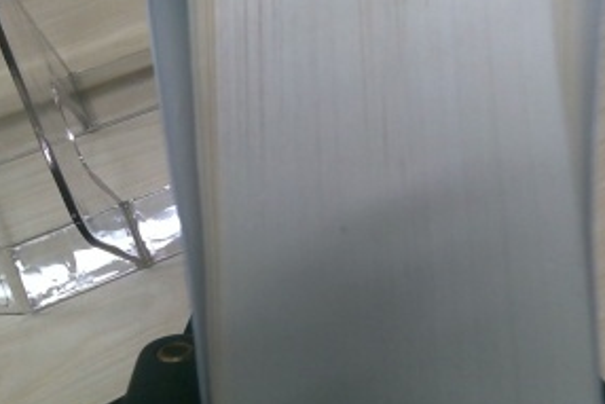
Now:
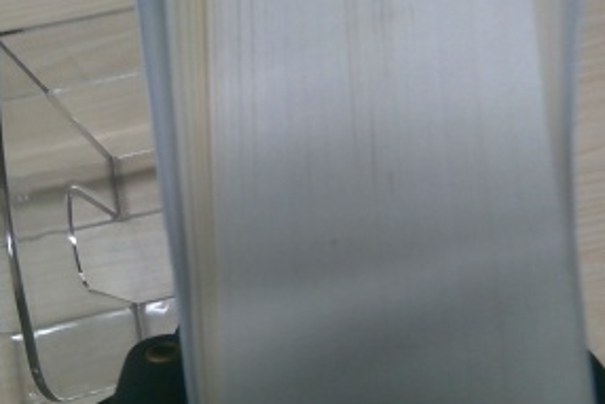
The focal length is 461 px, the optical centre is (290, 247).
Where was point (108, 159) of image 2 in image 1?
[69, 74]
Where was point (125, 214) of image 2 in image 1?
[95, 125]
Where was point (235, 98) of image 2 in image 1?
out of view
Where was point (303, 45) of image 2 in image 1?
out of view
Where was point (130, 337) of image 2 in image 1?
[123, 229]
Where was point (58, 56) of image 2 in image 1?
out of view
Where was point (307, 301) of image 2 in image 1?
out of view
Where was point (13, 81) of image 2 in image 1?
out of view
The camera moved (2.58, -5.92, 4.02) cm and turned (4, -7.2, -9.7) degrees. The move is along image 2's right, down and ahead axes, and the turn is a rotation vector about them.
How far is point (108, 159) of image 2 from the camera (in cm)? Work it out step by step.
Match in image 1: (69, 74)
Lens distortion: small
Without the rotation = (69, 74) rotated by (-4, 7.2, 9.7) degrees = (168, 89)
Disparity in y = 89 - 159 = -70 px
Pixels from centre = 89 - 247 = -158 px
Depth = (focal length * move down - pixels from centre * move ahead) / disparity = (461 * (-5.92) - (-158) * 4.02) / (-70) = (-2729.12 - (-635.16)) / (-70) = -2093.96 / (-70) = 29.9 cm
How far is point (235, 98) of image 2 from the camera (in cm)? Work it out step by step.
Match in image 1: out of view, so can't triangulate
Estimated depth: about 6.1 cm
